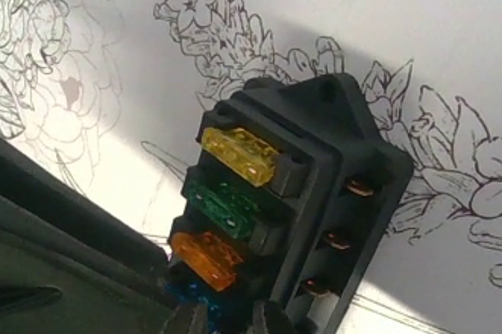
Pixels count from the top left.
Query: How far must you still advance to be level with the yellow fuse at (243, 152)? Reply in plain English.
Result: To be level with the yellow fuse at (243, 152), the gripper must still advance 0.020 m.
